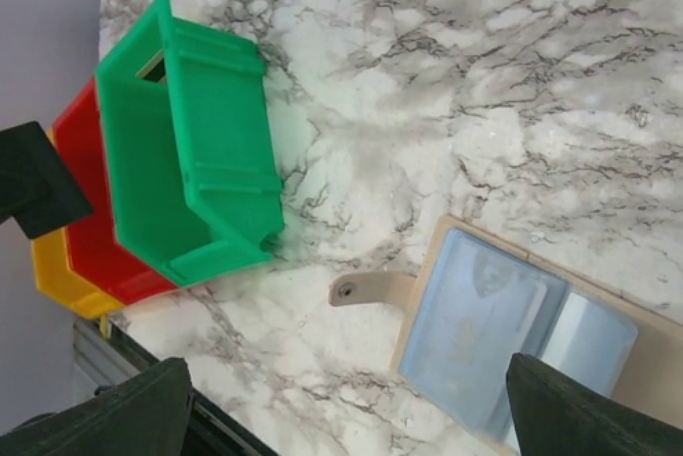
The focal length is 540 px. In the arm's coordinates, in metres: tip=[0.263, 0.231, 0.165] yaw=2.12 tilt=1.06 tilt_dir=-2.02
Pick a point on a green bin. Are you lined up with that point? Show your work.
Green bin: pixel (195, 183)
Spot straight below the gripper: (572, 325)
Offset right in the image: about -0.211 m
Offset up in the image: about 0.083 m
Image right, in the arm's axes = (cos(yaw), sin(yaw)) = (cos(2.12), sin(2.12)) = (-0.522, 0.853)
Image up, in the arm's axes = (-sin(yaw), cos(yaw)) = (-0.853, -0.522)
Move = offset right * image right + offset up * image up = -0.211 * (-0.522, 0.853) + 0.083 * (-0.853, -0.522) = (0.039, -0.223) m
Goal = tip + move = (0.263, 0.231) + (0.039, -0.223) = (0.302, 0.008) m
Length of the move = sqrt(0.039^2 + (-0.223)^2) = 0.226 m
Lined up (within 0.02 m)? 0.226 >= 0.02, so no
